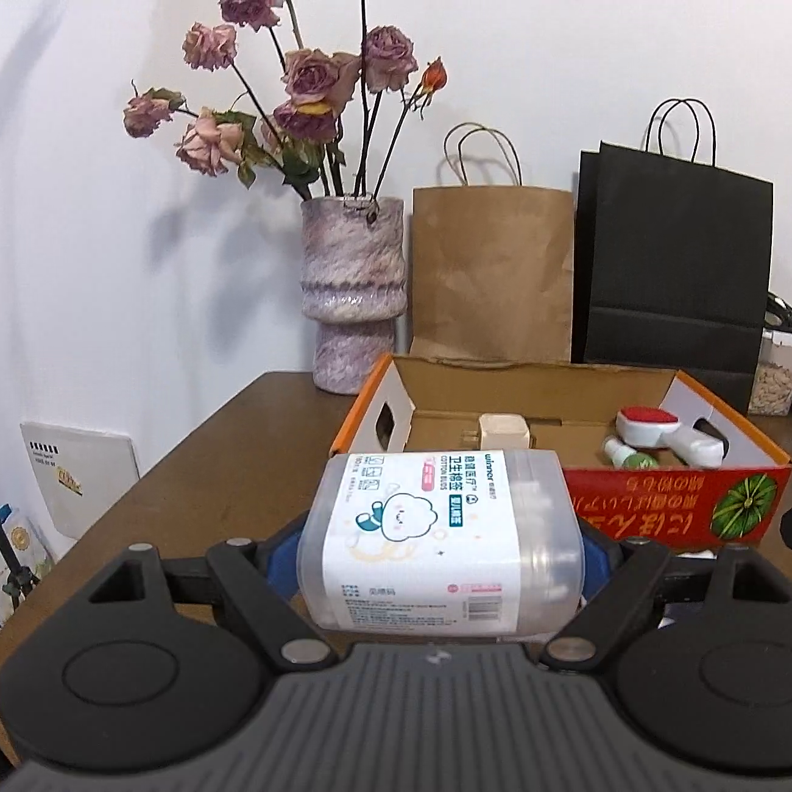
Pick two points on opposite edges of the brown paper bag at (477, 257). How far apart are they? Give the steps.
Real size ≈ 20.1 cm
Edge pixels: (412, 256), (572, 260)
Size in pixels = √((572 − 412)² + (260 − 256)²) = 160 px
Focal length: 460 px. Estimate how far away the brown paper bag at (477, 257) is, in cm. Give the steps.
Distance = focal length × real size / size in pixels = 460 × 20.1 / 160 = 57.8 cm
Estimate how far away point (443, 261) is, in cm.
54.9
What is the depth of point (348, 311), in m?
0.499
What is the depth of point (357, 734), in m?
0.042
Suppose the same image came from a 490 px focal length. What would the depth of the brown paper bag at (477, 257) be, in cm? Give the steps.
Distance = focal length × real size / size in pixels = 490 × 20.1 / 160 = 61.6 cm
